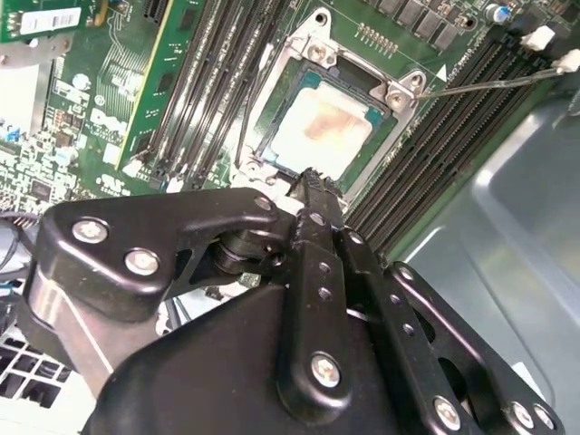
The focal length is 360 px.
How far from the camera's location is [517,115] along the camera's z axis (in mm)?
188

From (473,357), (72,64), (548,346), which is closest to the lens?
(473,357)

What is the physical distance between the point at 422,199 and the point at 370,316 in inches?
5.60

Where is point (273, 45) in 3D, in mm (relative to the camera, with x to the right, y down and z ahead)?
(-7, -81, 171)

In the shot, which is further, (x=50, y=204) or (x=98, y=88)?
(x=50, y=204)

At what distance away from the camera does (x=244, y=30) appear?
167 mm

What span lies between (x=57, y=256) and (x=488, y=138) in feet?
0.671

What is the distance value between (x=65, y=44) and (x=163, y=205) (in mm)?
112

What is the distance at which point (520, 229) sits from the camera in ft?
0.550

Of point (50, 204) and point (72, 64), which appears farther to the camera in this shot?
point (50, 204)

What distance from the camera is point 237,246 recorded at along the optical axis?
10.7cm

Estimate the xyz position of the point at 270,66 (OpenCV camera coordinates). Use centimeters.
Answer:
(-0.9, -7.3, 17.6)

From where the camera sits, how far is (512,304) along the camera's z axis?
0.154 m

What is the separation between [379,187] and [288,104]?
0.233ft

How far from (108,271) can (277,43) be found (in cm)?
14.3

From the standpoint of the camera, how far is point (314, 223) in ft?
0.394

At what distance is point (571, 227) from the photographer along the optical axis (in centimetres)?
14.7

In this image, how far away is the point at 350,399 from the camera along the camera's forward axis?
2.38 inches

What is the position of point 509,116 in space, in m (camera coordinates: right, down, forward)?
(0.117, -0.052, 0.187)

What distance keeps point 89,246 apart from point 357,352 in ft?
0.194

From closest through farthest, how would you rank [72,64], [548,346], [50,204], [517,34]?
1. [548,346]
2. [517,34]
3. [72,64]
4. [50,204]

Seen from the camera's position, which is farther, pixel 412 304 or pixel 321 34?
pixel 321 34

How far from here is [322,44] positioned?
166 millimetres
